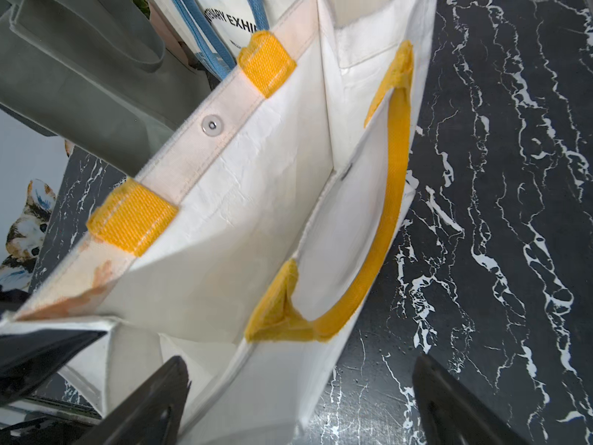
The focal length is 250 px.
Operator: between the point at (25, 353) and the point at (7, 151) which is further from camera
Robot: The point at (7, 151)
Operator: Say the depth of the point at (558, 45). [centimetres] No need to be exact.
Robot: 35 cm
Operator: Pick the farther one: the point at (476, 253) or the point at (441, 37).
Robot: The point at (441, 37)
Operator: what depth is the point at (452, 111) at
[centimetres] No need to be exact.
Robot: 37 cm
